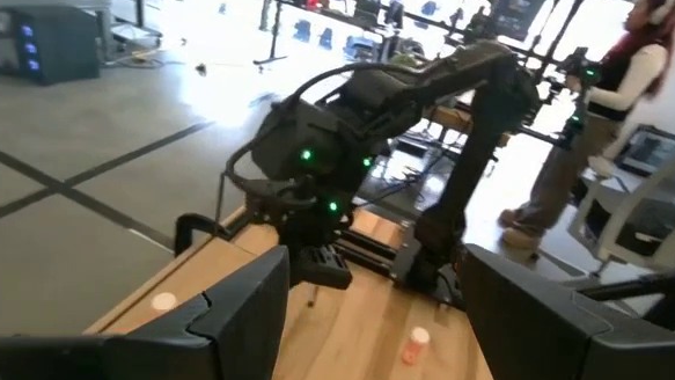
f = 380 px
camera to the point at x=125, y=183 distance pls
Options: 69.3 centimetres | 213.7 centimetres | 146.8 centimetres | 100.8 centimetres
213.7 centimetres

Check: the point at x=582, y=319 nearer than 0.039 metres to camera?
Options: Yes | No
No

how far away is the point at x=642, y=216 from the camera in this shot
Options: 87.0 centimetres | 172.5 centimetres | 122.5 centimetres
172.5 centimetres

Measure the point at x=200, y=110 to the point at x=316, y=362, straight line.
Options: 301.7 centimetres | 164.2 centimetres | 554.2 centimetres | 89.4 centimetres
301.7 centimetres

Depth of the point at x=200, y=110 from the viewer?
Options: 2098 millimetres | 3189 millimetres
3189 millimetres

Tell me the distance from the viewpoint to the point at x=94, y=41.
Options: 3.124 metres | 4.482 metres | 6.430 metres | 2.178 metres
3.124 metres

